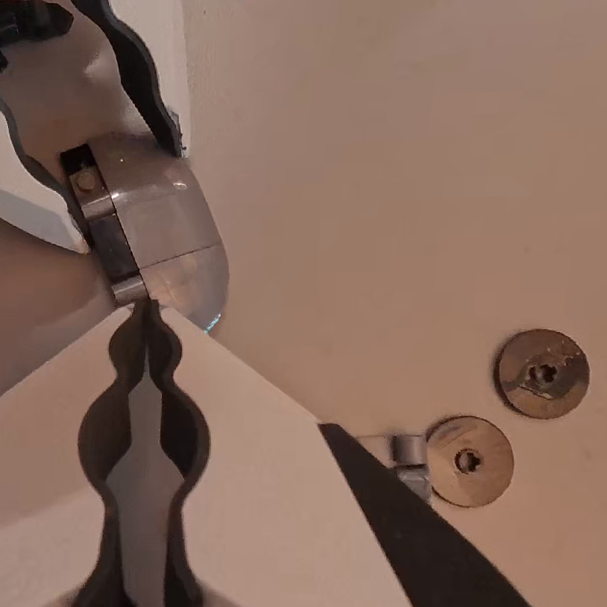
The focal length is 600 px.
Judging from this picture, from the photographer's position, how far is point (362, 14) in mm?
190

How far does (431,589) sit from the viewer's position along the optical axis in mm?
73

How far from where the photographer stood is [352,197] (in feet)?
0.59

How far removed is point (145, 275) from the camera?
0.15 m

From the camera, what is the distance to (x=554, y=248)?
192mm

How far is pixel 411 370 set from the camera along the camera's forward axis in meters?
0.18

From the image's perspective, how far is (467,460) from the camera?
17.4 centimetres

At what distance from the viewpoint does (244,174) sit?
0.17 meters
